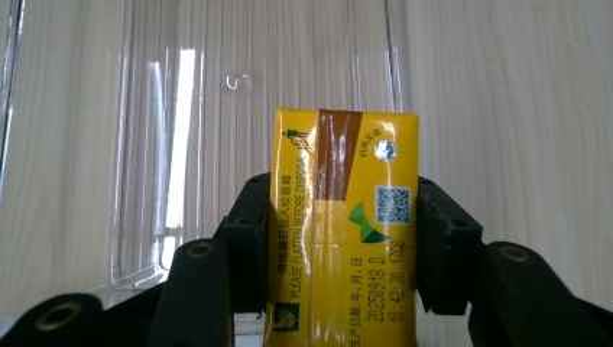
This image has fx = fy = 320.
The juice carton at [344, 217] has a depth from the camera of 6.8 cm.
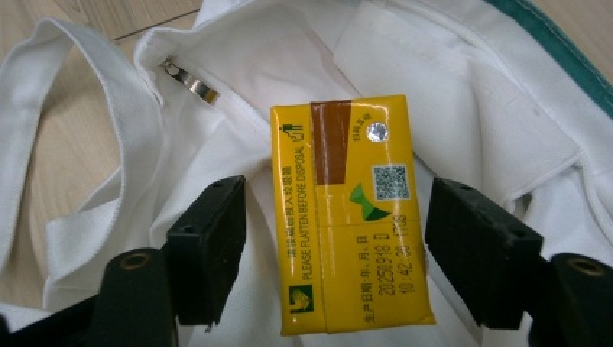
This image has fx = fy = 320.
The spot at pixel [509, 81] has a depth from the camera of 15.9 cm.
